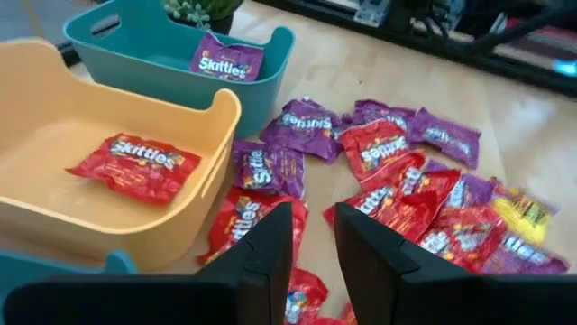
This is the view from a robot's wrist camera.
[request] fingers -> the purple packet seen at (225, 59): lateral, vertical, depth?
[reply] 91 mm left, 56 mm up and 283 mm forward
[request] Does the red packet seen at (135, 167) lie left or right of the jaws?
[reply] Left
[request] I need the approach-axis distance from the fingertips to the red packet seen at (135, 167).
[reply] 133 mm
